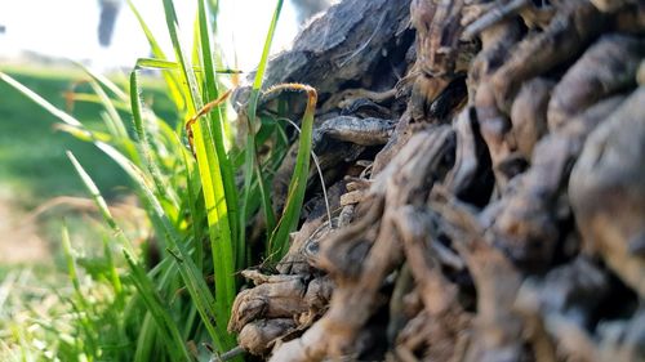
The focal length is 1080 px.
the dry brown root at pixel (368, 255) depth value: 39.2 centimeters
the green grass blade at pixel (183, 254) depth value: 49.8 centimeters
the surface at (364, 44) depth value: 56.7 centimeters
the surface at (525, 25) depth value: 39.5 centimeters
